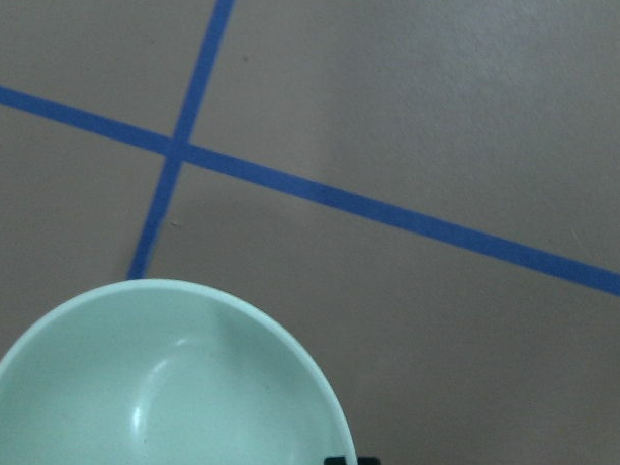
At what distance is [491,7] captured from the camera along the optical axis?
0.239m

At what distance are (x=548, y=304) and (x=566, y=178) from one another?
0.205 feet

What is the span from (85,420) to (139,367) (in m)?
0.028

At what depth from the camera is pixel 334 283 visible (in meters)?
0.236

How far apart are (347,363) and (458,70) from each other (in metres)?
0.159

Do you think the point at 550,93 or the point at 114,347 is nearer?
the point at 114,347

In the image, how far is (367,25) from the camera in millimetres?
245

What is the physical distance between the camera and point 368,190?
238 mm

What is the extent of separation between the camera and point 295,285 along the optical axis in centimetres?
23.8

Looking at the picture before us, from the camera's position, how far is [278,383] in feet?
0.632

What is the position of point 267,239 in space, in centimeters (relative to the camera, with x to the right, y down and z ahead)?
(-2.2, 0.3, 24.2)

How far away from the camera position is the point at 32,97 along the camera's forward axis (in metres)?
0.264

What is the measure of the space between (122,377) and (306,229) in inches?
4.26

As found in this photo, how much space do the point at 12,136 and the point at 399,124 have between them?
0.215 m

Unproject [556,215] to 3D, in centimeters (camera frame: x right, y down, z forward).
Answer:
(12.0, -0.8, 22.7)

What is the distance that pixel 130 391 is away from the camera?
0.196 metres

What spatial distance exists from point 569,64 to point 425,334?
0.502 feet

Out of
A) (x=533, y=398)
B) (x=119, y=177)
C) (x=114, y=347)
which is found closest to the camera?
(x=114, y=347)

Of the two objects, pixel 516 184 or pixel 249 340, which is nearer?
pixel 249 340

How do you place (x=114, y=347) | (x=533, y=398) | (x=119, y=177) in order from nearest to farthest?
(x=114, y=347) < (x=533, y=398) < (x=119, y=177)

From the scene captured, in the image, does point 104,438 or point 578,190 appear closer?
point 104,438

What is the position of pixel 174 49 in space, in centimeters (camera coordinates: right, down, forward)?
(-7.5, -10.1, 25.6)

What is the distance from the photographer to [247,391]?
19.7cm
